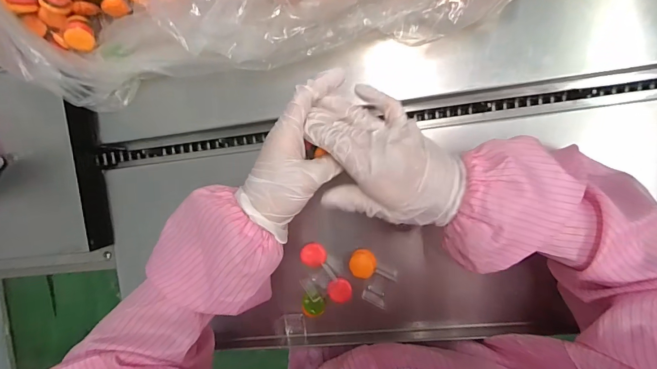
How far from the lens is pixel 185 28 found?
35.9cm

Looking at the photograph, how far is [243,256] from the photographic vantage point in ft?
0.884

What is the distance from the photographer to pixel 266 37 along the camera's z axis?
355 mm

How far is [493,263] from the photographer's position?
0.904 ft

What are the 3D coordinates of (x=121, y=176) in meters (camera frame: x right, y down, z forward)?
(-0.282, -0.011, 0.485)

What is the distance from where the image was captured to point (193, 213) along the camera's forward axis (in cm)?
29.4

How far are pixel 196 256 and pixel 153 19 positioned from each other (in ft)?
0.813

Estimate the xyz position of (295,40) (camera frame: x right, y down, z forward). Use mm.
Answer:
(-33, -145, 358)

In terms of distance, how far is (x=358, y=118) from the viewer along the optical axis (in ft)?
0.954

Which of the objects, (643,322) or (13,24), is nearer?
(643,322)

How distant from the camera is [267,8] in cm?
35.3

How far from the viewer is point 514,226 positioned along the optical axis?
0.260 meters

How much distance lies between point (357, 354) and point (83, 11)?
0.484 metres

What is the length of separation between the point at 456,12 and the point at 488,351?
0.340 m

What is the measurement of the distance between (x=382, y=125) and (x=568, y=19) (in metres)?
0.613

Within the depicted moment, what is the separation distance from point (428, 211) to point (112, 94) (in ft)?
1.276

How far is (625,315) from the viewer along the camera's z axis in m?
0.258

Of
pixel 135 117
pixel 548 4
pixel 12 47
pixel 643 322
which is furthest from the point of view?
pixel 548 4

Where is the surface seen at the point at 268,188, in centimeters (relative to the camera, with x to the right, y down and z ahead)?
(-4.7, 0.3, 27.8)

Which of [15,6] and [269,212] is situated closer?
[269,212]

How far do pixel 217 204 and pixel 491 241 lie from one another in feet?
0.696

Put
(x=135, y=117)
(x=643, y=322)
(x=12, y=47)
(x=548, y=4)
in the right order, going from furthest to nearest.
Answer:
1. (x=548, y=4)
2. (x=135, y=117)
3. (x=12, y=47)
4. (x=643, y=322)
